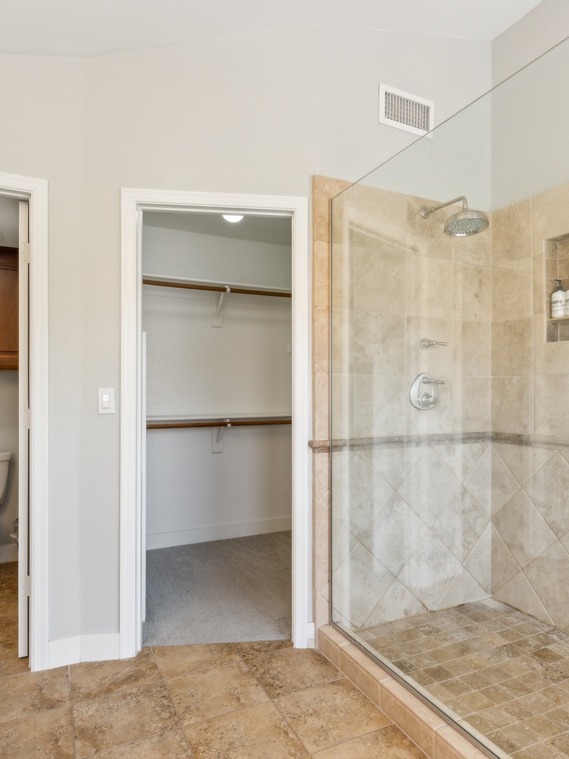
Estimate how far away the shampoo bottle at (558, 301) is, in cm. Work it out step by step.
Edges: (557, 279), (557, 318)
Real size ≈ 11.4 cm
Size in the image = 318 - 279 = 39 px
Focal length ≈ 540 px
Distance = focal length · real size / size in the image = 540 · 11.4 / 39 = 157.8 cm
